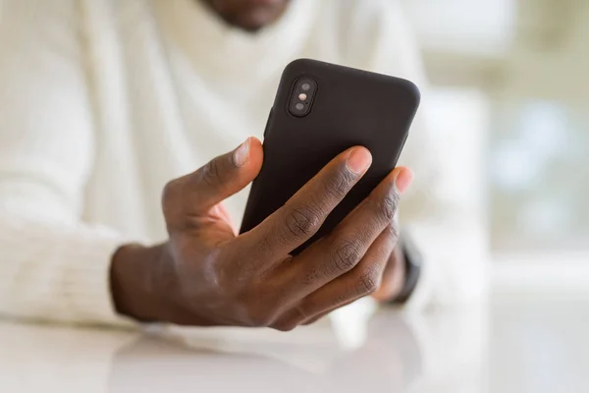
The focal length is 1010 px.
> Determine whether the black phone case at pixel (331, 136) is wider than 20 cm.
No.
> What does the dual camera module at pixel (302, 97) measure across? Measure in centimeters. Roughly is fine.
Approx. 1 cm.
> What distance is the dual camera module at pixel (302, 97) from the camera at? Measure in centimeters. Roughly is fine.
Approx. 54 cm.
